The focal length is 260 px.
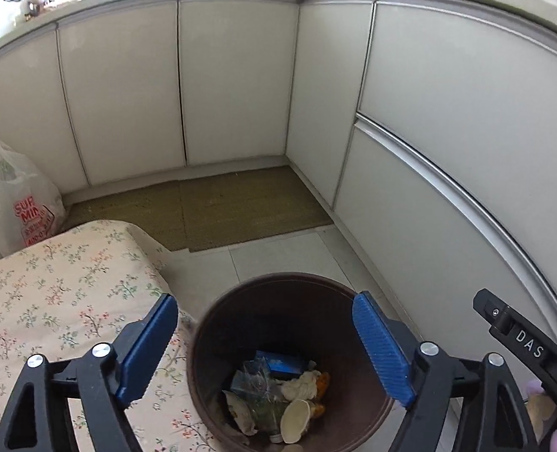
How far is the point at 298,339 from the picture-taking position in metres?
0.461

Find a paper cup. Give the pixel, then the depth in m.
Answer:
(293, 420), 0.355 m

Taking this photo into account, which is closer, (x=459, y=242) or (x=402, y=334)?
(x=402, y=334)

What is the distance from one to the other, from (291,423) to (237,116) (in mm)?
919

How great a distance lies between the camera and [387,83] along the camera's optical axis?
0.466 meters

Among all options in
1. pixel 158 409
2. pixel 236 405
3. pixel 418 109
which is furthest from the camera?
pixel 418 109

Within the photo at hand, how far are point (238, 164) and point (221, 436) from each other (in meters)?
0.969

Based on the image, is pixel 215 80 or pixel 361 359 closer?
pixel 361 359

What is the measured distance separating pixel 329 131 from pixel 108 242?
0.641 meters

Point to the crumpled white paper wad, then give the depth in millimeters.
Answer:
(301, 386), 436 millimeters

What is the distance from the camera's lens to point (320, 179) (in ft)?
2.753

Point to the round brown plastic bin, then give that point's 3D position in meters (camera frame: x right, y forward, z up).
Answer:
(228, 371), at (-0.094, 0.437, -0.280)

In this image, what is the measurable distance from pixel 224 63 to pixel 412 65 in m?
0.595

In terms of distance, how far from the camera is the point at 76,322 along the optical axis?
0.280m

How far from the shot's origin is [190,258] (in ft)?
2.379

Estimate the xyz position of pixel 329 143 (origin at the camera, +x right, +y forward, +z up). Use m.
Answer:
(0.153, 0.738, 0.247)

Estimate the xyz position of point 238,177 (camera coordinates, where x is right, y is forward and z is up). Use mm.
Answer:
(-165, 1055, 203)

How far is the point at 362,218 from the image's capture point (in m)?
0.662

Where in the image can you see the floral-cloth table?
[39, 308]

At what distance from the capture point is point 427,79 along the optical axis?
14.44 inches

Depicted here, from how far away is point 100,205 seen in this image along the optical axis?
0.848m
